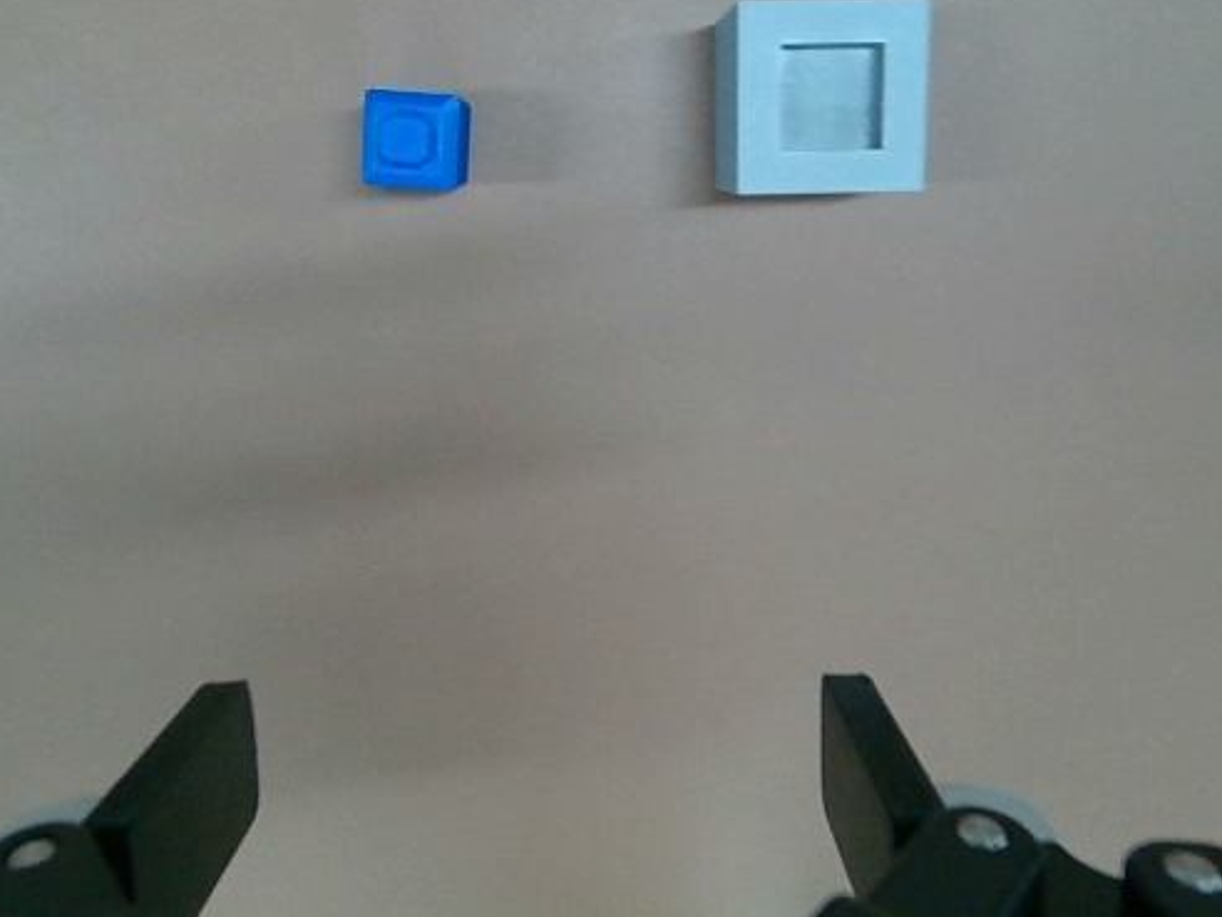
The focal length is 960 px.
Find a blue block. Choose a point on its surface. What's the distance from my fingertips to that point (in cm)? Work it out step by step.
Where the fingertips would meet: pixel (547, 671), depth ≈ 15.5 cm
Blue block: pixel (820, 78), depth ≈ 46.0 cm
Forward = object depth - fingertip depth = 46.0 - 15.5 = 30.5 cm
Right of the fingertips ≈ 11.3 cm
Down from the fingertips ≈ -18.0 cm
Straight-line distance = sqrt(forward^2 + right^2 + down^2) = sqrt(30.5^2 + 11.3^2 + (-18.0)^2) = 37.2 cm
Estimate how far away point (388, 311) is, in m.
0.546
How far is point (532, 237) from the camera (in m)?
0.540
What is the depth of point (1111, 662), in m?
0.599
